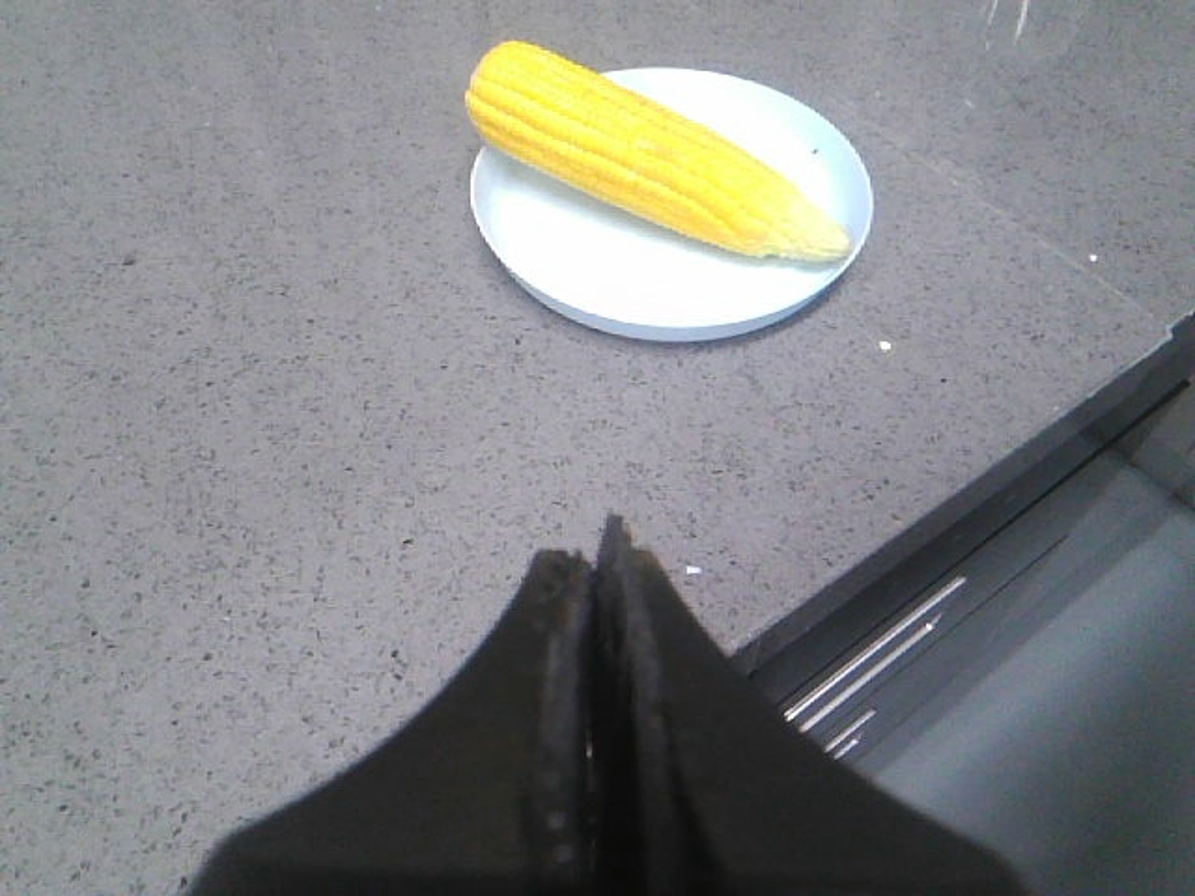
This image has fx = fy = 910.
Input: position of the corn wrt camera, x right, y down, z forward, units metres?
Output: (-0.025, -0.130, 0.399)
